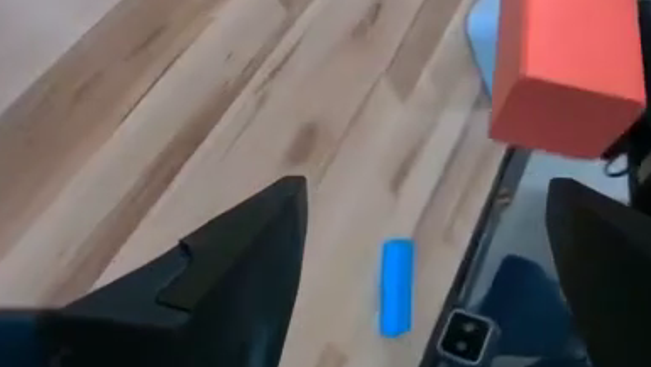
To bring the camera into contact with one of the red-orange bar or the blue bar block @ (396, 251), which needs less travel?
the red-orange bar
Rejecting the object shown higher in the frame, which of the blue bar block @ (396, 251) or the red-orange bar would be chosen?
the blue bar block
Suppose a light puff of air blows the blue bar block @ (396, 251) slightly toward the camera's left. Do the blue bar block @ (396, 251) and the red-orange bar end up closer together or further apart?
further apart
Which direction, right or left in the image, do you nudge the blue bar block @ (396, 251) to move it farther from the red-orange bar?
left
